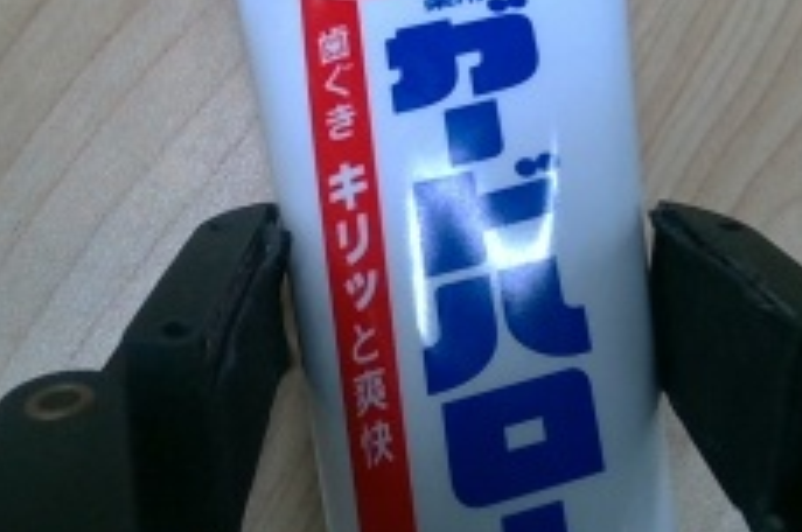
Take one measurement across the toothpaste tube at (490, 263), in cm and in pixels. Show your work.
Real size ~ 3.9 cm
Endpoints: (295, 279), (641, 252)
Size in pixels = sqrt((641 - 295)**2 + (279 - 252)**2) = 347 px
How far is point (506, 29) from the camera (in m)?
0.099
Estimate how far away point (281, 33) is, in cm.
9.1
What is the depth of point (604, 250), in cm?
8.3
